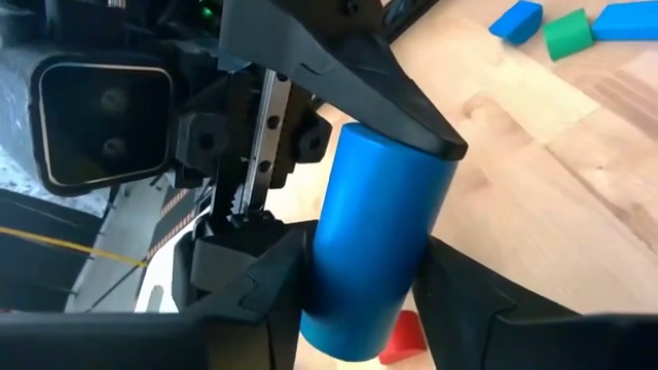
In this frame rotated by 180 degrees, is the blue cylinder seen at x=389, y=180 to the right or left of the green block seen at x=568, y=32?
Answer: right
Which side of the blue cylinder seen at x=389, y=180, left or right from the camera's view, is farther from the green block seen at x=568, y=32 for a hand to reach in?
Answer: left
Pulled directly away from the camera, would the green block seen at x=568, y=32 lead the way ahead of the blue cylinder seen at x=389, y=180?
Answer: yes
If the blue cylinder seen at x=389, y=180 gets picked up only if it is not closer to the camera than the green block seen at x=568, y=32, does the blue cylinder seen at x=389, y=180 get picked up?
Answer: no
